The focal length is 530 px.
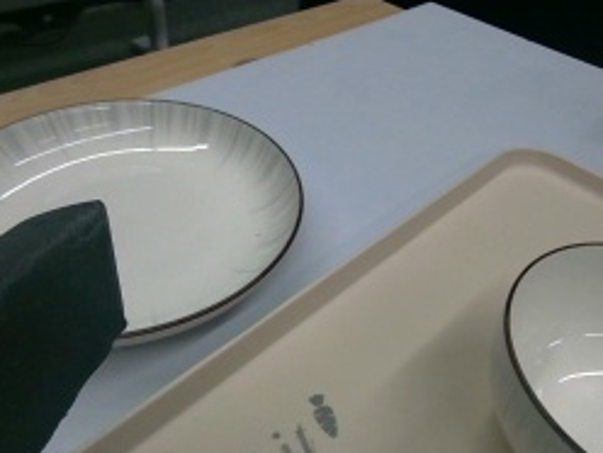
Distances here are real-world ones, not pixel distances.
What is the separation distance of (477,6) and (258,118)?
2.369 feet

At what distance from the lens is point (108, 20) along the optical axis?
2167 mm

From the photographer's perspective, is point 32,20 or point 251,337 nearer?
point 251,337

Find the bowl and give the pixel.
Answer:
(594,393)

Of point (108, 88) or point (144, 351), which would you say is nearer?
point (144, 351)

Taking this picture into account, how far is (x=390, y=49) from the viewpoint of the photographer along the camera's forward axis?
50.6cm

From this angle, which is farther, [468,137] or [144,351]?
[468,137]

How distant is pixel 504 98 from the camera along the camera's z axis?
1.463 ft

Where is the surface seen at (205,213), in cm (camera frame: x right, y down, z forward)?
(-5.4, -0.7, 30.5)

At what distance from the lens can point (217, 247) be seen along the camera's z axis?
0.934 feet

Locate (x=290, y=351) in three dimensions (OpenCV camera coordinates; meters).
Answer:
(-0.005, 0.057, 0.239)

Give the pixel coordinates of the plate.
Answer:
(105, 193)

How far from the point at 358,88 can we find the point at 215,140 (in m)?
0.16

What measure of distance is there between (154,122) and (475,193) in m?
0.21

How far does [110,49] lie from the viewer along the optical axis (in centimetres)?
198.2

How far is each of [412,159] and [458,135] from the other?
0.06 metres

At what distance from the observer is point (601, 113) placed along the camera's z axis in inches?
17.32

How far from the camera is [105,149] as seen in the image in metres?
0.33

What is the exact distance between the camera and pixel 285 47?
531 millimetres
